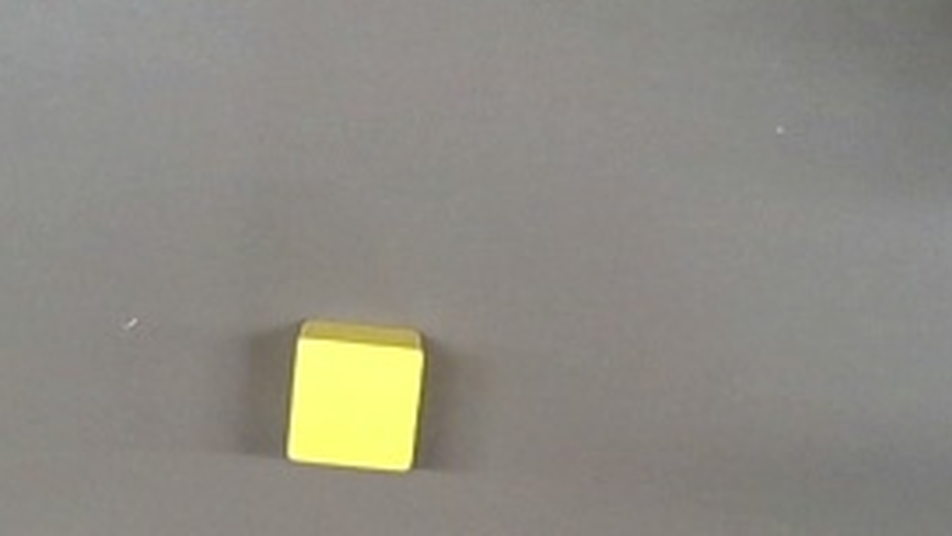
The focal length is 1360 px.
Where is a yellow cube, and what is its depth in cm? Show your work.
Location: (351, 415)
Opposite edges: (349, 464), (362, 328)
Span in pixels = sqrt((362 - 349)^2 + (464 - 328)^2) = 137 px
Physical span ≈ 5.4 cm
Distance from the camera = focal length * physical span / span in pixels = 1360 * 5.4 / 137 = 53.6 cm
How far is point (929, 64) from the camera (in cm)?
56.1
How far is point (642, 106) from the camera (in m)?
0.57
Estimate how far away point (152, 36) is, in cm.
56.4
